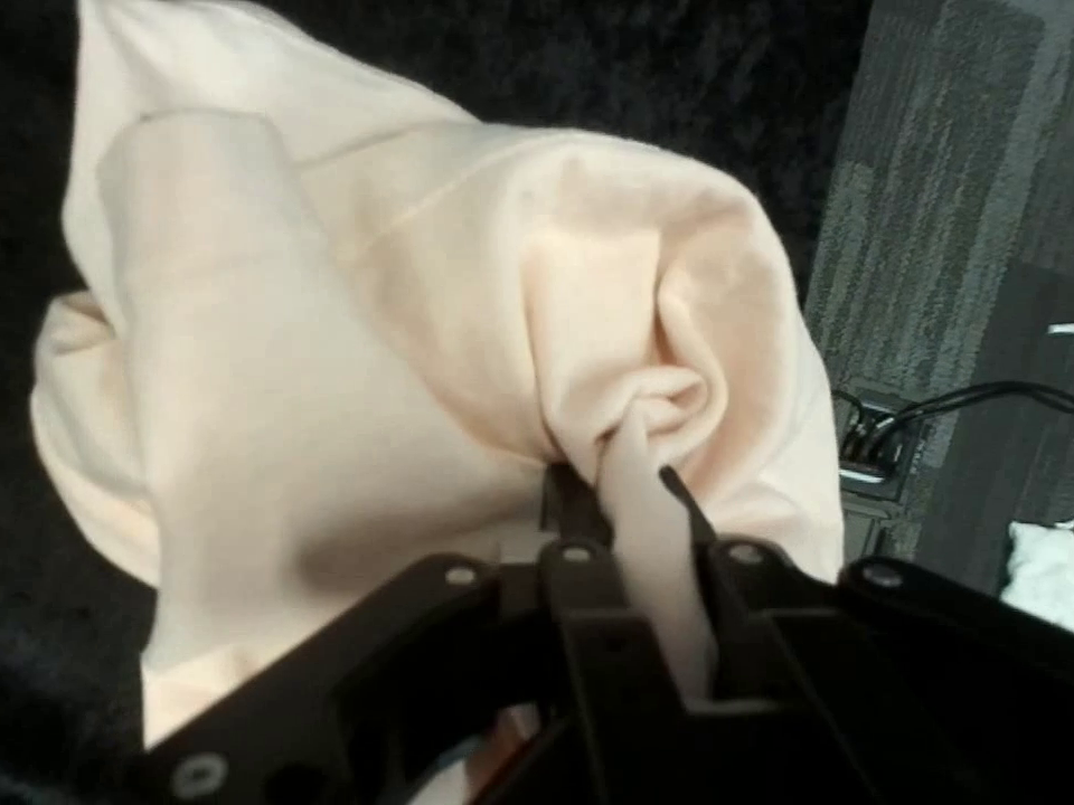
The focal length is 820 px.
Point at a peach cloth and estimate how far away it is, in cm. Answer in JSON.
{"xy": [420, 300], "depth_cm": 16.2}
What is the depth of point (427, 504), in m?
0.155
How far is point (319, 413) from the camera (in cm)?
15.2
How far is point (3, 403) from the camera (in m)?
0.187
